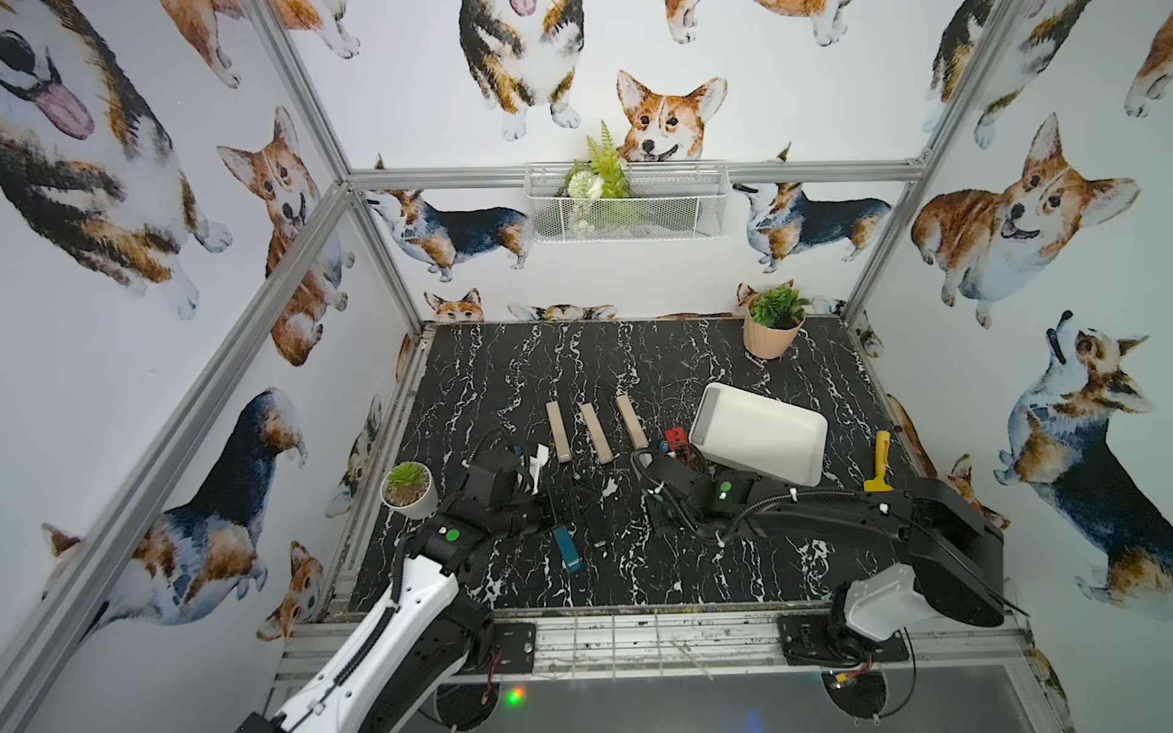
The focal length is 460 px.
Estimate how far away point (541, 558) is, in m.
0.85
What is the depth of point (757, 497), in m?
0.58
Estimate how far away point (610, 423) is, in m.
1.04
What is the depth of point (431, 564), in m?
0.53
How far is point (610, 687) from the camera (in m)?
0.74
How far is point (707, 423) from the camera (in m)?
1.01
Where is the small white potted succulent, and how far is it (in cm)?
(409, 489), 84.8 cm
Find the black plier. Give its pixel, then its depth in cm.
(589, 498), 72.4 cm
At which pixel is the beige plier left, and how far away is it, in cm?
(561, 437), 98.6 cm
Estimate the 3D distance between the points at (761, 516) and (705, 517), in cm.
9.2
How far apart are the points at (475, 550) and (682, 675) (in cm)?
42.3
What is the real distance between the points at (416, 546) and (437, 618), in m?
0.17
